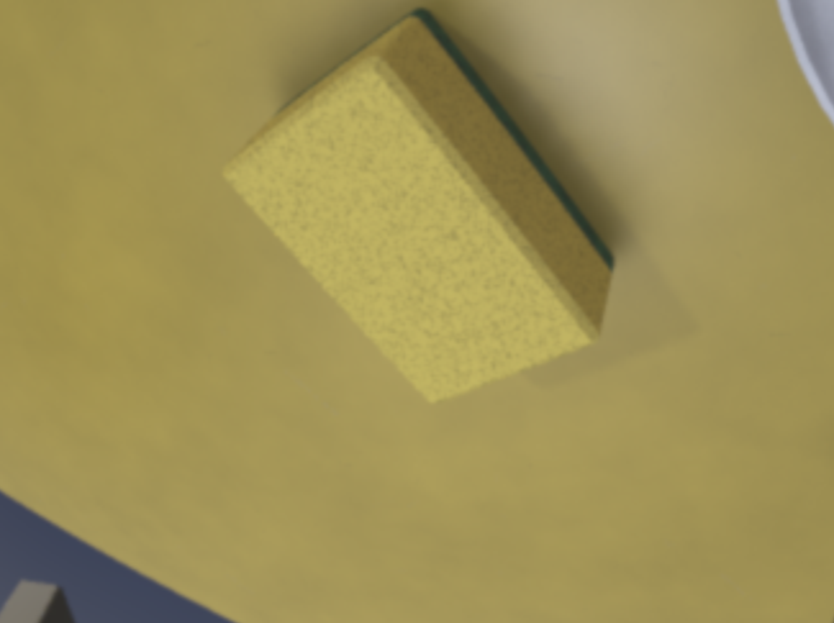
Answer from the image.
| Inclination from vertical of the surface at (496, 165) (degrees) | 0° |
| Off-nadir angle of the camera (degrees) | 44° |
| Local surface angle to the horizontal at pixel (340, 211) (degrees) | 0° |
